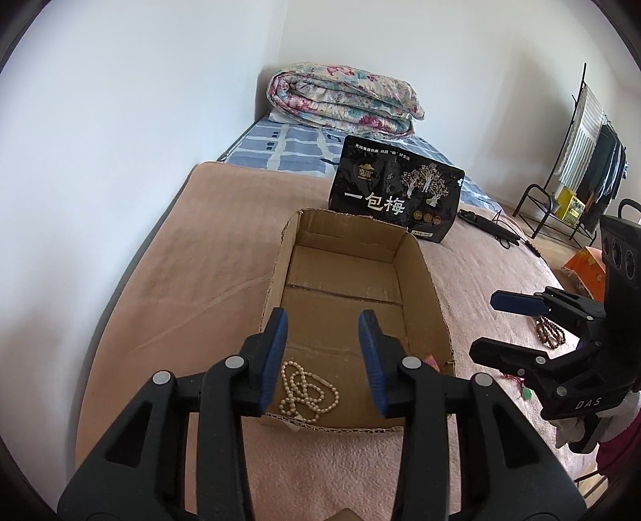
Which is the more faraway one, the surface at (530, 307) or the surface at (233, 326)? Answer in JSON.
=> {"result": "surface at (233, 326)"}
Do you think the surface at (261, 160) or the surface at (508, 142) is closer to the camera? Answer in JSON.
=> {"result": "surface at (261, 160)"}
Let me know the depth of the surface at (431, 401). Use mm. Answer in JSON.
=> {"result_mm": 57}
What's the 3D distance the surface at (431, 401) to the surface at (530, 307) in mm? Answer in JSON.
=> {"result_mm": 180}
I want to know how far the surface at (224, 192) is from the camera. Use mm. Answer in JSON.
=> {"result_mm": 433}
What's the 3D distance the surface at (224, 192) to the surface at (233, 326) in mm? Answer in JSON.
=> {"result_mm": 283}
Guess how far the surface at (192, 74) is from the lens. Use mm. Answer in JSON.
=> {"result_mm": 326}
